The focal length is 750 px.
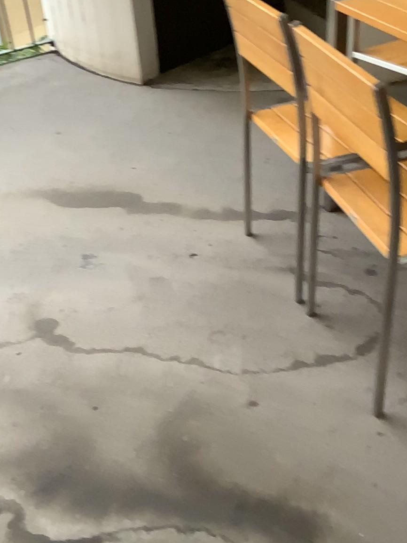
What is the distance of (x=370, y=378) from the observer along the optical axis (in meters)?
1.95

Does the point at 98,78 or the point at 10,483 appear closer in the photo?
the point at 10,483

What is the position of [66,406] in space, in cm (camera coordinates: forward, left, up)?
(193, 35, -34)

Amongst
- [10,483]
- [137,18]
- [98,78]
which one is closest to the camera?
[10,483]

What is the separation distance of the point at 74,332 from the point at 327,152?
0.89 meters

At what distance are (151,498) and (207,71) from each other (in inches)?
112

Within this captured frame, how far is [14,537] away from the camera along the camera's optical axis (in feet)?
5.28

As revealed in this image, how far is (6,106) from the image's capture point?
12.2ft

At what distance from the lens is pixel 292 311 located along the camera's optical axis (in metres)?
2.21

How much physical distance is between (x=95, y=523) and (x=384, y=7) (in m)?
1.62

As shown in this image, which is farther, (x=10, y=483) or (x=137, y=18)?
(x=137, y=18)

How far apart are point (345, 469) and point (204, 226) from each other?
3.84 feet

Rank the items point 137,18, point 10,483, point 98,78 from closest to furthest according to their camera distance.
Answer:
point 10,483, point 137,18, point 98,78

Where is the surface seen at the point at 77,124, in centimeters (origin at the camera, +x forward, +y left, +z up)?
(350, 59, 69)

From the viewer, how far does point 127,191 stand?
115 inches

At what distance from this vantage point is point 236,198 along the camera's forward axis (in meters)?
2.81

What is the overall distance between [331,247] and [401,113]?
64cm

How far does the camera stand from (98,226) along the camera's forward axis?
271 cm

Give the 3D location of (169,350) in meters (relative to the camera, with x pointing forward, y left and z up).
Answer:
(2.10, 0.10, -0.22)

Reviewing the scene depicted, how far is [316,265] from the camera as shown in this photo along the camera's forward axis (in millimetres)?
2323

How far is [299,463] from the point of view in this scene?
1733 millimetres

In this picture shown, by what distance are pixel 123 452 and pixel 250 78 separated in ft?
4.27
